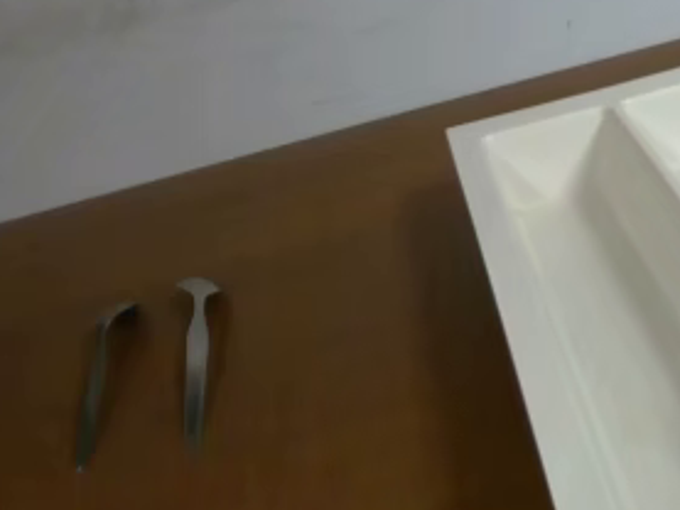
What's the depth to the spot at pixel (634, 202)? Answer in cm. Close to 39.8 cm.
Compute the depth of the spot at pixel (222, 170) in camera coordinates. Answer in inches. 24.9 in or so.
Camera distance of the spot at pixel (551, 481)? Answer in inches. Depth: 9.2 in.
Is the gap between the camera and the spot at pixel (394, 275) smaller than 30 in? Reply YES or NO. YES.
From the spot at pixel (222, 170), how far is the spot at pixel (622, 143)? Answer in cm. About 32.4 cm, straight-line.
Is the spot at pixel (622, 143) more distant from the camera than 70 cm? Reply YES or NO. NO.
